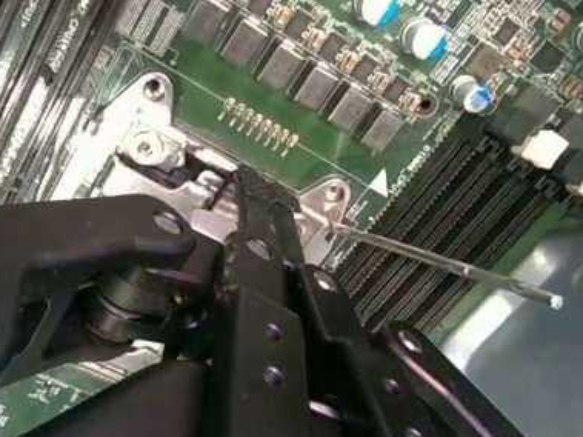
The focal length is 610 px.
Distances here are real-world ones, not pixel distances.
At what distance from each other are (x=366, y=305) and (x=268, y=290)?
84 millimetres

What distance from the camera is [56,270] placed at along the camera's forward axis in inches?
3.34

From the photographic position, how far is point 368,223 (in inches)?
6.99

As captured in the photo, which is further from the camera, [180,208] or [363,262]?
[363,262]

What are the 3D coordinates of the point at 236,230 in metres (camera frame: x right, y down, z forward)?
(-0.012, 0.003, 0.131)

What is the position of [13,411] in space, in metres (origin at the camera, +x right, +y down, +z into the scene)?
(-0.093, 0.065, 0.193)

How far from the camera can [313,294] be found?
12.2 cm

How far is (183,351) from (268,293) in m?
0.02

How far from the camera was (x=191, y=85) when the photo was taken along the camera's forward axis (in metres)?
0.15

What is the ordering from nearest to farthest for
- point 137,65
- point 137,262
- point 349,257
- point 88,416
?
point 88,416 < point 137,262 < point 137,65 < point 349,257

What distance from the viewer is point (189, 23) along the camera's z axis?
0.464ft

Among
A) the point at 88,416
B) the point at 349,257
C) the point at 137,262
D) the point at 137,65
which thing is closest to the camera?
the point at 88,416

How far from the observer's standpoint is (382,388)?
9.3 centimetres

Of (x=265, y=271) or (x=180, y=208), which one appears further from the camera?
(x=180, y=208)

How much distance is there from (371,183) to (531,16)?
0.06 metres

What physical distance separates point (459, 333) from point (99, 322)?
0.429 feet

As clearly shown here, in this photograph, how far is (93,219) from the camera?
0.10 m

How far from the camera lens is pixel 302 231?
169 mm

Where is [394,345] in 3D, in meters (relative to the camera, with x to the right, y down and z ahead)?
(0.019, 0.024, 0.117)

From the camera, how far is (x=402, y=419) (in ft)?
0.29

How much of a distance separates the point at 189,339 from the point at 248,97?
7.2cm

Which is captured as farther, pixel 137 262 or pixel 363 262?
pixel 363 262

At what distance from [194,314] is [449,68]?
92 mm
